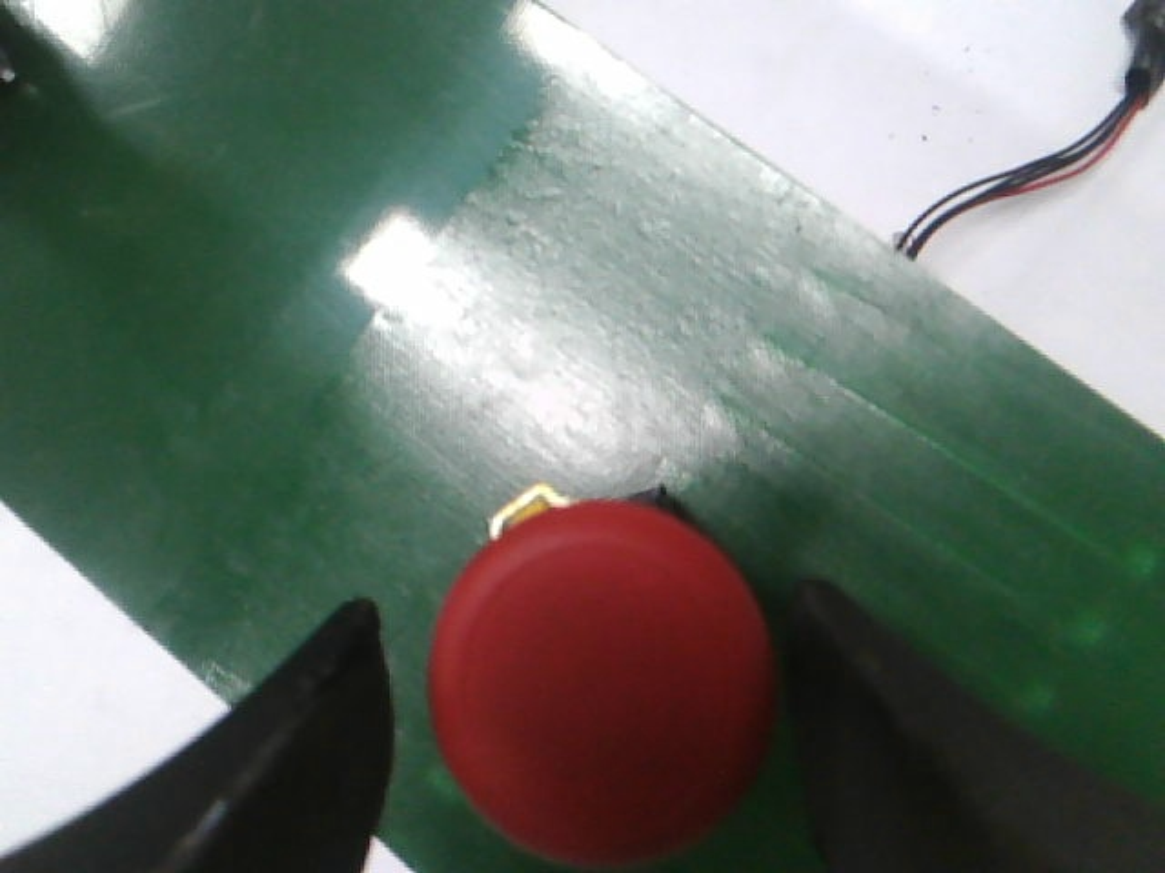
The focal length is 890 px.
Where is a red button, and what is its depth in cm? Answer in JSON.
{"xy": [605, 672], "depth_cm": 10.2}
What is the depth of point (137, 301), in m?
0.176
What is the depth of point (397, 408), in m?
0.175
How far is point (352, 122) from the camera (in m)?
0.177
